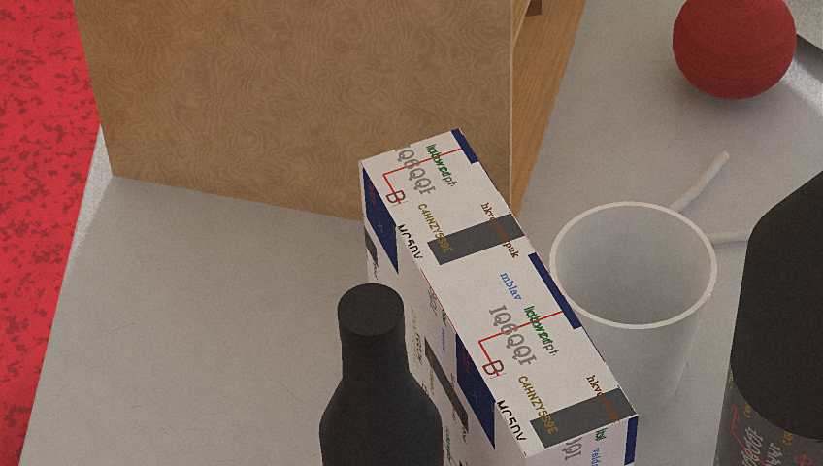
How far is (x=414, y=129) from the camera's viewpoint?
109.3 centimetres

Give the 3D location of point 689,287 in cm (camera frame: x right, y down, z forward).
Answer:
(15.7, 3.1, 104.5)

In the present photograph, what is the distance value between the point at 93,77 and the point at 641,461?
1.335ft

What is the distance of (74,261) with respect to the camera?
1157 millimetres

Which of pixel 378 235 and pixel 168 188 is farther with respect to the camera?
pixel 168 188

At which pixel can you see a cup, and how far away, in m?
[637, 286], 1.076 m

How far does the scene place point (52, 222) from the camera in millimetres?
2057

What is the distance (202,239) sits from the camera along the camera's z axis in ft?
3.825

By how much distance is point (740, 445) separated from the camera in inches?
35.65

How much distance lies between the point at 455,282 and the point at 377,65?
183 millimetres

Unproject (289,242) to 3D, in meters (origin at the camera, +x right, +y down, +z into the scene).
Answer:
(-0.077, 0.006, 1.162)

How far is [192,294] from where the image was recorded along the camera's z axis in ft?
3.728

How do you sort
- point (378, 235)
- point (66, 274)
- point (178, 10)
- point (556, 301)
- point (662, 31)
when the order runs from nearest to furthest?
1. point (556, 301)
2. point (378, 235)
3. point (178, 10)
4. point (66, 274)
5. point (662, 31)

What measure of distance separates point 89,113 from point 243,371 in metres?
1.130

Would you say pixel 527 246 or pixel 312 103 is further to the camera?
pixel 312 103

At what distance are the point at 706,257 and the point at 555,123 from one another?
0.231 m

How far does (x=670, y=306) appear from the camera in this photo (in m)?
1.070

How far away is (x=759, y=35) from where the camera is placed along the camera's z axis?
46.31 inches
